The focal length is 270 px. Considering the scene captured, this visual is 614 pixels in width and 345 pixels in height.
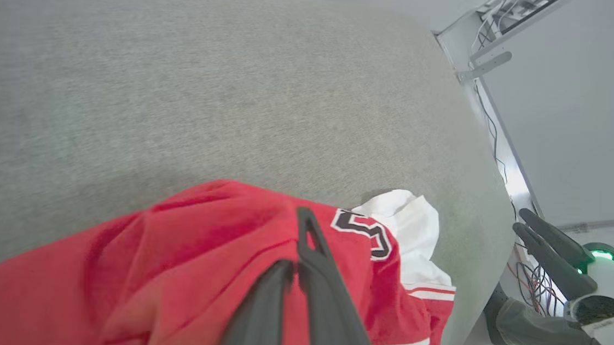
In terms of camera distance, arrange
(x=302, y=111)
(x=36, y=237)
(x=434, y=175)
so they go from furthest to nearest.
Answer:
(x=434, y=175) → (x=302, y=111) → (x=36, y=237)

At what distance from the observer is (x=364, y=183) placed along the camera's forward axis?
28.6cm

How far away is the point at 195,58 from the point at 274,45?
8.9 centimetres

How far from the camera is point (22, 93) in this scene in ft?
0.493

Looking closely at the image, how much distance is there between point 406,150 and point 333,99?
125mm

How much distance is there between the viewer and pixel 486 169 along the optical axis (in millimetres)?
496

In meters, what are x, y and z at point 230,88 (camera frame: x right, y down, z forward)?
(-0.067, -0.072, 0.228)

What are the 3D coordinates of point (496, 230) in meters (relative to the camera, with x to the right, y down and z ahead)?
(0.328, 0.101, 0.469)

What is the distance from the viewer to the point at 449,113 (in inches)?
18.20

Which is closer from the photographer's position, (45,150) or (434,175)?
(45,150)

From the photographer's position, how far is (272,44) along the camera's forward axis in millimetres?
275

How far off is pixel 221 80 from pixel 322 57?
0.444 feet

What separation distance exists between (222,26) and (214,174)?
0.489 ft

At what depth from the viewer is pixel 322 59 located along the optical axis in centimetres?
30.7

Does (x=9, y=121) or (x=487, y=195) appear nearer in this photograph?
(x=9, y=121)

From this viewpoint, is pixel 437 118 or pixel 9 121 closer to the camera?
pixel 9 121

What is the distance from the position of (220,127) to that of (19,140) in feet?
0.398

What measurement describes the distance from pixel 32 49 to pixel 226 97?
131 mm

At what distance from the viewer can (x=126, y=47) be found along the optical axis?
193 millimetres

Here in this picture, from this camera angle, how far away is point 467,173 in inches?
17.49

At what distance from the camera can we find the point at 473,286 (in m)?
0.383

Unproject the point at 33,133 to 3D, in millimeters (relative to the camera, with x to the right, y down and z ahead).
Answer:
(-164, -24, 148)

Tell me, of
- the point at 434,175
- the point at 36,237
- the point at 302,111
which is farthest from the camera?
the point at 434,175
